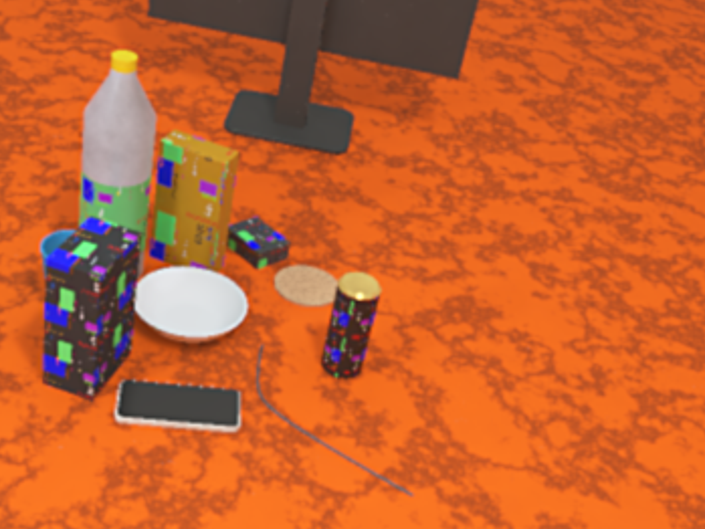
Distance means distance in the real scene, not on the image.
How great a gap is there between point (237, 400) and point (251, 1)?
78.7 centimetres

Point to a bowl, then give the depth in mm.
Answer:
(190, 303), 1387 mm

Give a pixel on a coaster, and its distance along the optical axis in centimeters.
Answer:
(306, 285), 146.9 centimeters

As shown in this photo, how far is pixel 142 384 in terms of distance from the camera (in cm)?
123.6

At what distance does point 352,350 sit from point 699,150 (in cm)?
110.2

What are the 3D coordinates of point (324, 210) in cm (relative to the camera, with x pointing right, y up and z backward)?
(-4.4, 8.3, -165.1)

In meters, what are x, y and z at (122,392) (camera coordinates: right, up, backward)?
(-0.267, -0.149, -1.219)

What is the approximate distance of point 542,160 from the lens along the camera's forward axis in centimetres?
193.5

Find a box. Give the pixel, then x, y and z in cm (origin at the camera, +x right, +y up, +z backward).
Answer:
(192, 202), at (-21.1, 8.1, -139.3)

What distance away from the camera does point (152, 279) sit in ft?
4.495

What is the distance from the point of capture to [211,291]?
1.396m

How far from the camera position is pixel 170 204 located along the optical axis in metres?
1.407

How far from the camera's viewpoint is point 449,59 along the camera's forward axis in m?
1.781

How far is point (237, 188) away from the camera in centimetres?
165.8

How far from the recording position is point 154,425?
1193 mm

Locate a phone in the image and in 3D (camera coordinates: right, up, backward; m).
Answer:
[178,406], at (-0.201, -0.164, -1.217)

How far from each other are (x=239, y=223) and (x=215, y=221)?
0.129m

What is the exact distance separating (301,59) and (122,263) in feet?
2.367
